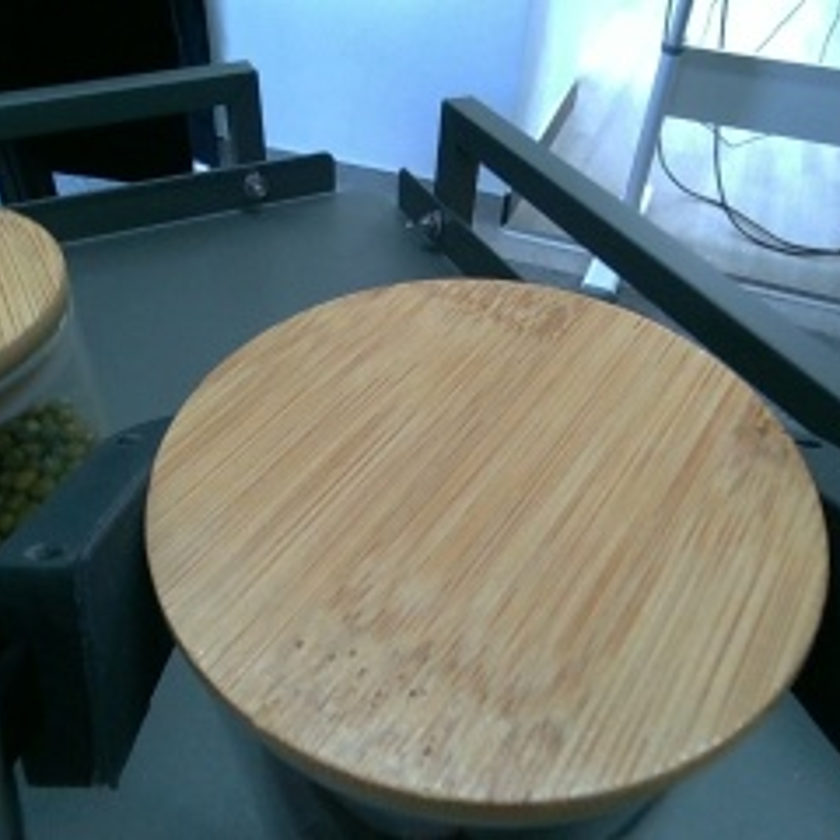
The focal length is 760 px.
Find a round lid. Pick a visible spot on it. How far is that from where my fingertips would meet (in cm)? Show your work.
Where the fingertips would meet: at (446, 463), depth ≈ 11.2 cm
Round lid: at (484, 526), depth ≈ 7.1 cm
Ahead = object depth - fingertip depth = 7.1 - 11.2 = -4.1 cm
Right of the fingertips ≈ 0.0 cm
Down from the fingertips ≈ 0.4 cm
Distance = sqrt(ahead^2 + right^2 + down^2) = sqrt((-4.1)^2 + 0.0^2 + 0.4^2) = 4.1 cm
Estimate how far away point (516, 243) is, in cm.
169.2
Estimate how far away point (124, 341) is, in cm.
25.2
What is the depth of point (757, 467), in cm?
7.7
